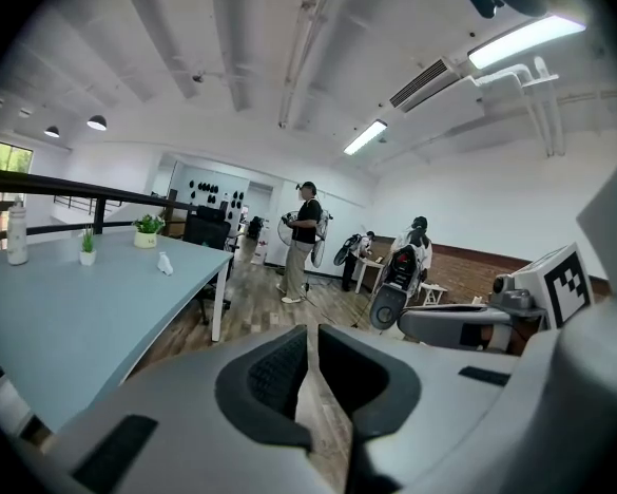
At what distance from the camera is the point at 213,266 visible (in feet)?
2.420

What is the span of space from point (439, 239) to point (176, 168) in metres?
7.263

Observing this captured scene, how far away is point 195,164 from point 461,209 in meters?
7.045

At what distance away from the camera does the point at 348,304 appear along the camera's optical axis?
267.6cm

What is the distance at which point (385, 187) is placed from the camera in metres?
3.896

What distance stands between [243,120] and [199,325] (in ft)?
14.090

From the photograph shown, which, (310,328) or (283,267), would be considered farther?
(283,267)

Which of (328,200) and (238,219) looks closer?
(328,200)

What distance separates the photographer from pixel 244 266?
130.52 inches

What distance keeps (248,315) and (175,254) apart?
1175 millimetres

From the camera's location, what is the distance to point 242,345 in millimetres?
73

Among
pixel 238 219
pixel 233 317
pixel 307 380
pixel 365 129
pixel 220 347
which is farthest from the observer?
pixel 238 219

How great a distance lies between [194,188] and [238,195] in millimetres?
1607

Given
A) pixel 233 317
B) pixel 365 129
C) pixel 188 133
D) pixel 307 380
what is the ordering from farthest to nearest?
pixel 188 133
pixel 365 129
pixel 233 317
pixel 307 380

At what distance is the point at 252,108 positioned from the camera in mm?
3009

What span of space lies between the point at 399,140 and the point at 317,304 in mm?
3387

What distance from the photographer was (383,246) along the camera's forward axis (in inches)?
142.04

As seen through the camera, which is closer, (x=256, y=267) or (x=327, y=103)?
(x=327, y=103)

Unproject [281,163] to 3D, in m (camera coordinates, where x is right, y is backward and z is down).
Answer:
(-0.670, -3.566, -2.020)

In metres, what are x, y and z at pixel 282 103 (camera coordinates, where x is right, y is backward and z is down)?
(-0.540, -2.489, -2.796)

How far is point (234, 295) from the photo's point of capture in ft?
6.514

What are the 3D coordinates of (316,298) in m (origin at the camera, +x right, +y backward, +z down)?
(0.141, -2.649, 0.876)

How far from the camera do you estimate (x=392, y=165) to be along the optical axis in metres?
3.433
